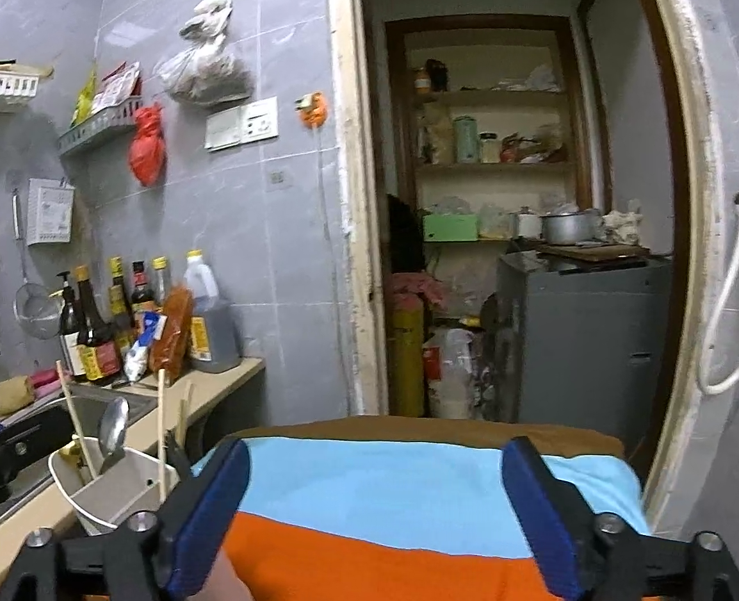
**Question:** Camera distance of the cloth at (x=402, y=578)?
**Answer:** ~26.8 cm.

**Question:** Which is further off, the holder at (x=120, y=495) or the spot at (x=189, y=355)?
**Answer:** The spot at (x=189, y=355).

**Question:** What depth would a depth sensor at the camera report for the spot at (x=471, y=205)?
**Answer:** ~195.7 cm.

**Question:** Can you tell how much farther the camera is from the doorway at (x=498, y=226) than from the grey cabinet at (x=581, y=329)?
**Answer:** ~86.5 cm.

